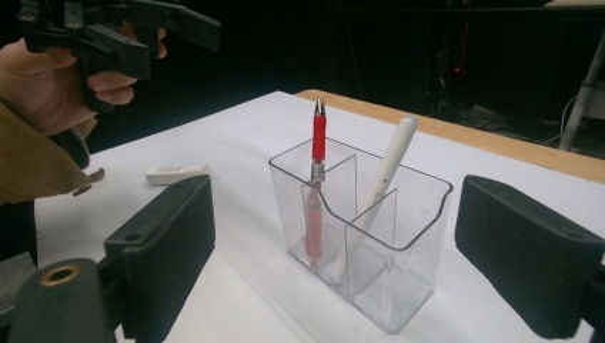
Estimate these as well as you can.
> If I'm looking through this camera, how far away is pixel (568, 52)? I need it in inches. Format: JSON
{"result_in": 56.2}
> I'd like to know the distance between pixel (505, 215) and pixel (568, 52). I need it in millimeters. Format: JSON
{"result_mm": 1891}
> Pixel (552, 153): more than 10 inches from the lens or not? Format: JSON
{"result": true}
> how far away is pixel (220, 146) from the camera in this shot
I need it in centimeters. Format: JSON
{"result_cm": 52.7}
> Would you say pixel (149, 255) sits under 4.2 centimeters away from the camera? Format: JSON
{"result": false}
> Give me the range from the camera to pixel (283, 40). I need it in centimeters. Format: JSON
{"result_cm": 138.9}
